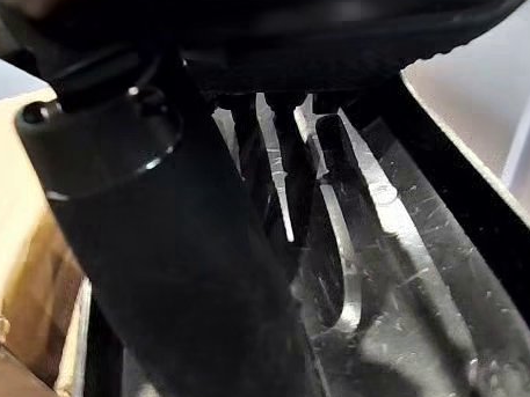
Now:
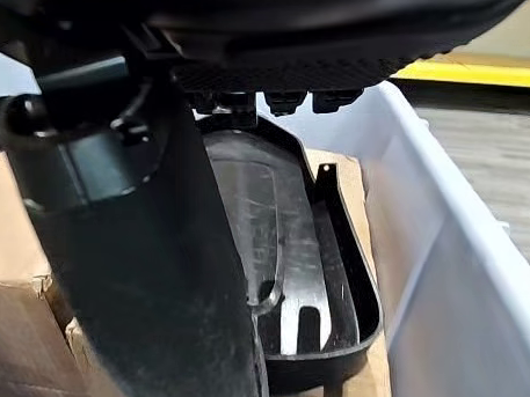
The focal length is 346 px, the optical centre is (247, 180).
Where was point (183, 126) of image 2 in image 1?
on the gripper
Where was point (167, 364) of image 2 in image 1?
on the gripper
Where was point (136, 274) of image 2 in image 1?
on the gripper
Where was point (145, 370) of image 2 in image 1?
on the gripper
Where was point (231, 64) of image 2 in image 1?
on the gripper
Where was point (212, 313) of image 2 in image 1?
on the gripper
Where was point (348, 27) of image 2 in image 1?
on the gripper
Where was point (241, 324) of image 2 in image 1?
on the gripper
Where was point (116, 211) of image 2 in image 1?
on the gripper
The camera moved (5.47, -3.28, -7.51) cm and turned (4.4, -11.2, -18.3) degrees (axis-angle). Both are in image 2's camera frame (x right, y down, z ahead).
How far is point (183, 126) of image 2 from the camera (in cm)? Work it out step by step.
Match in image 1: it moves with the camera, so can't triangulate
Estimated depth ≈ 6.4 cm
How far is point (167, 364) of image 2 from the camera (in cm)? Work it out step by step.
Match in image 1: it moves with the camera, so can't triangulate
Estimated depth ≈ 7.0 cm
